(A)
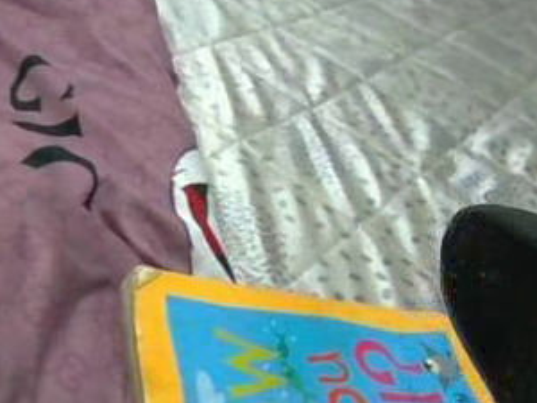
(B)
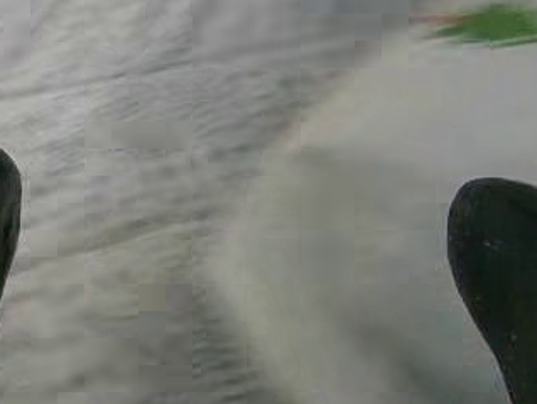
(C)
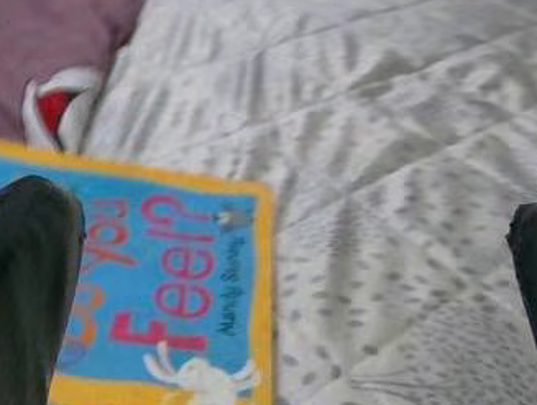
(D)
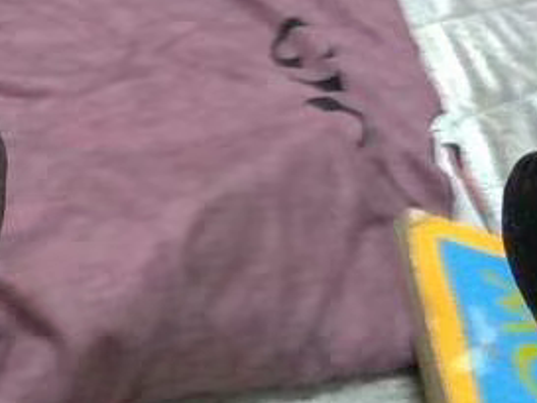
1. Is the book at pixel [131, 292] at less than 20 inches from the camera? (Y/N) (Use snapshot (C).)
Y
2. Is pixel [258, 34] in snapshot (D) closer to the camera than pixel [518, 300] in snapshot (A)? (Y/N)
N
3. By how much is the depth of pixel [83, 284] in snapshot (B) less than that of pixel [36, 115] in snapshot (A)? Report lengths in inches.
3.7 inches
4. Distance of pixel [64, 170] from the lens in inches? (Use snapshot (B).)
12.2 inches
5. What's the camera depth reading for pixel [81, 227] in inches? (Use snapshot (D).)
9.6 inches
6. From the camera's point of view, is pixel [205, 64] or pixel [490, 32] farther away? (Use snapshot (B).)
Pixel [205, 64]
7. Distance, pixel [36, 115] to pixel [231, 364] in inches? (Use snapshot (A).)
6.6 inches
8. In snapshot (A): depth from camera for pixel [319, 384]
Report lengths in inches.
12.5 inches
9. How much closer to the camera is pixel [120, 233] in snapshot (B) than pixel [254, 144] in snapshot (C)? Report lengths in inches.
6.1 inches
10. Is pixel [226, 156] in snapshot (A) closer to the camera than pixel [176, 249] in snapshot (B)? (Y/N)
N
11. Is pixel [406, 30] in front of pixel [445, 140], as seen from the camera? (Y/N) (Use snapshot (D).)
N
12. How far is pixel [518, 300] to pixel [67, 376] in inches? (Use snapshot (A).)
7.9 inches
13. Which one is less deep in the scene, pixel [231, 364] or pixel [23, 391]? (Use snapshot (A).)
Pixel [23, 391]
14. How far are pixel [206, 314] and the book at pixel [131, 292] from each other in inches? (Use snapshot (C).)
1.5 inches
